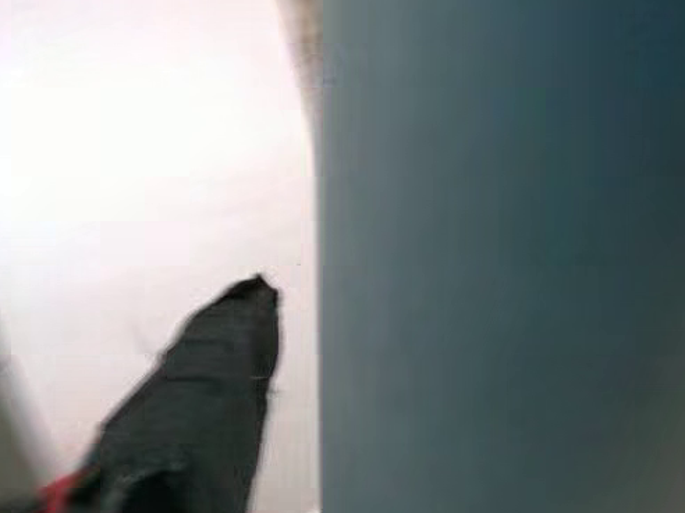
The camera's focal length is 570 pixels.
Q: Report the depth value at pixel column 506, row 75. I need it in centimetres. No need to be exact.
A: 4 centimetres
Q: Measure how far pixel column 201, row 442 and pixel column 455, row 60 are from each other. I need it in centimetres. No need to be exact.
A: 5 centimetres
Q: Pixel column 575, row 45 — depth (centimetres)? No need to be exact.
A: 4 centimetres
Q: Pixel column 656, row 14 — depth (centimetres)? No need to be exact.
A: 3 centimetres
